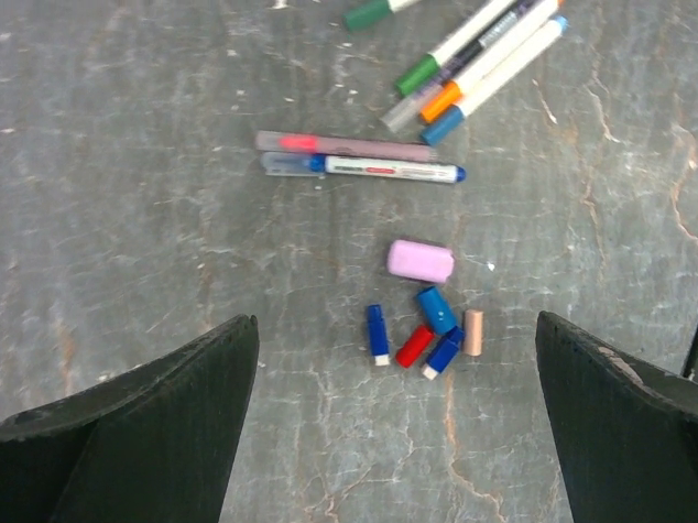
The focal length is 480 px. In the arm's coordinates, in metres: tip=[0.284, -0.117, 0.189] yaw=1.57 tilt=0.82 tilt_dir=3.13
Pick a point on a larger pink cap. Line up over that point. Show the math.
Larger pink cap: at (418, 261)
Going straight down, the gripper lands at: (396, 278)
Gap right in the picture ≈ 0.015 m
Gap up in the picture ≈ 0.011 m
Picture right, in the arm's axes = (cos(yaw), sin(yaw)) = (cos(1.57), sin(1.57)) = (0.001, 1.000)
Picture up, in the arm's axes = (-sin(yaw), cos(yaw)) = (-1.000, 0.001)
Move = gap right * picture right + gap up * picture up = 0.015 * (0.001, 1.000) + 0.011 * (-1.000, 0.001) = (-0.011, 0.015) m
Goal = tip + move = (0.284, -0.117) + (-0.011, 0.015) = (0.273, -0.102) m
Distance to move = sqrt((-0.011)^2 + 0.015^2) = 0.019 m
Lined up before moving (within 0.02 m)? 0.019 < 0.02, so yes
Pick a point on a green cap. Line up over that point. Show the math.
Green cap: at (424, 68)
Going straight down, the gripper lands at: (396, 278)
Gap right in the picture ≈ 0.020 m
Gap up in the picture ≈ 0.137 m
Picture right, in the arm's axes = (cos(yaw), sin(yaw)) = (cos(1.57), sin(1.57)) = (0.001, 1.000)
Picture up, in the arm's axes = (-sin(yaw), cos(yaw)) = (-1.000, 0.001)
Move = gap right * picture right + gap up * picture up = 0.020 * (0.001, 1.000) + 0.137 * (-1.000, 0.001) = (-0.137, 0.020) m
Goal = tip + move = (0.284, -0.117) + (-0.137, 0.020) = (0.147, -0.097) m
Distance to move = sqrt((-0.137)^2 + 0.020^2) = 0.138 m
Lined up before moving (within 0.02 m)? 0.138 >= 0.02, so no
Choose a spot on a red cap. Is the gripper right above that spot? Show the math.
Red cap: at (422, 336)
Going straight down, the gripper lands at: (396, 278)
Gap right in the picture ≈ 0.017 m
Gap up in the picture ≈ -0.041 m
Picture right, in the arm's axes = (cos(yaw), sin(yaw)) = (cos(1.57), sin(1.57)) = (0.001, 1.000)
Picture up, in the arm's axes = (-sin(yaw), cos(yaw)) = (-1.000, 0.001)
Move = gap right * picture right + gap up * picture up = 0.017 * (0.001, 1.000) + (-0.041) * (-1.000, 0.001) = (0.041, 0.017) m
Goal = tip + move = (0.284, -0.117) + (0.041, 0.017) = (0.325, -0.100) m
Distance to move = sqrt(0.041^2 + 0.017^2) = 0.044 m
Lined up (within 0.02 m)? 0.044 >= 0.02, so no
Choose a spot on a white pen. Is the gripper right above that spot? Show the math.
White pen: at (285, 164)
Going straight down, the gripper lands at: (396, 278)
Gap right in the picture ≈ -0.072 m
Gap up in the picture ≈ 0.075 m
Picture right, in the arm's axes = (cos(yaw), sin(yaw)) = (cos(1.57), sin(1.57)) = (0.001, 1.000)
Picture up, in the arm's axes = (-sin(yaw), cos(yaw)) = (-1.000, 0.001)
Move = gap right * picture right + gap up * picture up = -0.072 * (0.001, 1.000) + 0.075 * (-1.000, 0.001) = (-0.075, -0.072) m
Goal = tip + move = (0.284, -0.117) + (-0.075, -0.072) = (0.209, -0.189) m
Distance to move = sqrt((-0.075)^2 + (-0.072)^2) = 0.104 m
Lined up (within 0.02 m)? 0.104 >= 0.02, so no
